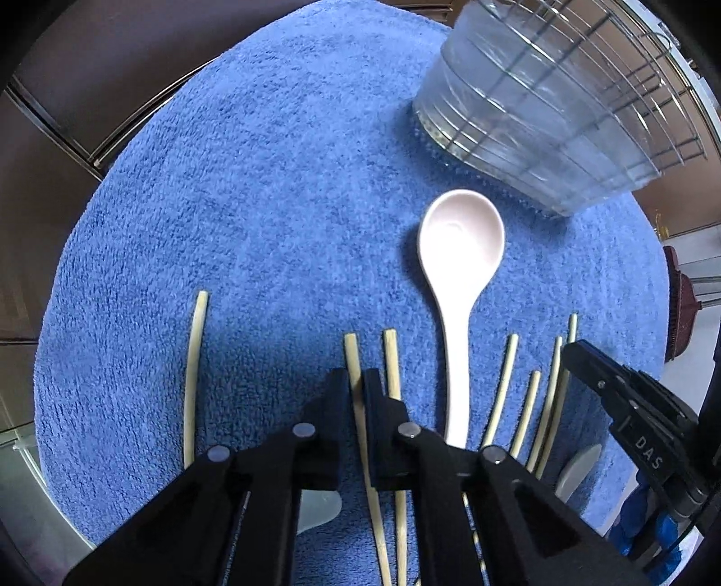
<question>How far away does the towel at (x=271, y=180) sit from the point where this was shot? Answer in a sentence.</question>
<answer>In camera coordinates, the towel at (x=271, y=180) has a depth of 11.8 centimetres.</answer>
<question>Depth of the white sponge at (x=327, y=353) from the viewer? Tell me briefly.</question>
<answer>I don't see a white sponge.</answer>
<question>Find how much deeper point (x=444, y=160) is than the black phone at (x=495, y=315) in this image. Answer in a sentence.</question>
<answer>This image doesn't seem to have a black phone in it.</answer>
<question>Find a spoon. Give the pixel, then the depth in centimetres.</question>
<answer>(x=455, y=253), 11.5 centimetres</answer>
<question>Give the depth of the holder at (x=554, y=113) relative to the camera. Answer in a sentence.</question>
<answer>The distance from the camera to the holder at (x=554, y=113) comes out to 7.4 centimetres.</answer>
